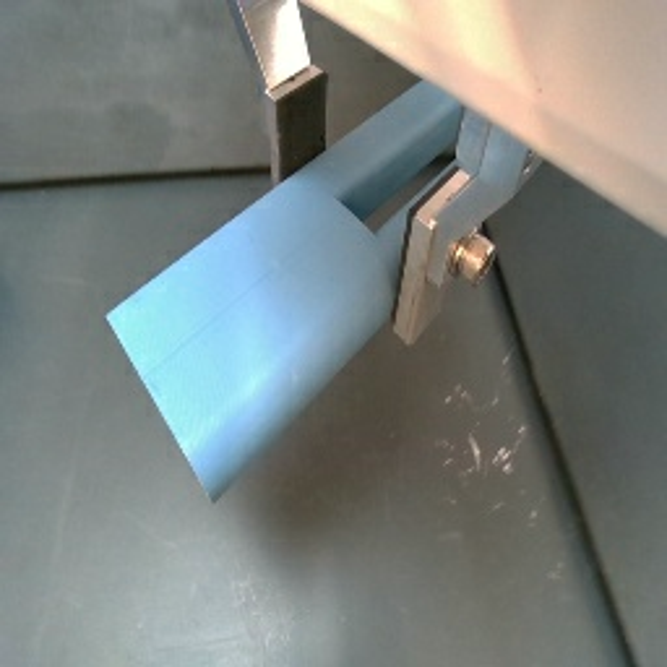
How far off is the spot at pixel <548, 639> from the spot at pixel <280, 613>?
[a] 1.9 in
[b] 1.2 in
[c] 3.0 in
[d] 4.6 in
Answer: [d] 4.6 in
Give me the range from the camera to the spot at pixel <657, 439>.
[a] 3.9 in
[b] 7.1 in
Answer: [b] 7.1 in
How far from the spot at pixel <522, 548> is the spot at pixel <113, 84>?
[a] 2.9 in
[b] 4.7 in
[c] 13.1 in
[d] 7.9 in
Answer: [c] 13.1 in
Out of the spot at pixel <522, 548> and the spot at pixel <56, 295>, which is closer in?
[a] the spot at pixel <56, 295>
[b] the spot at pixel <522, 548>
Answer: [b] the spot at pixel <522, 548>
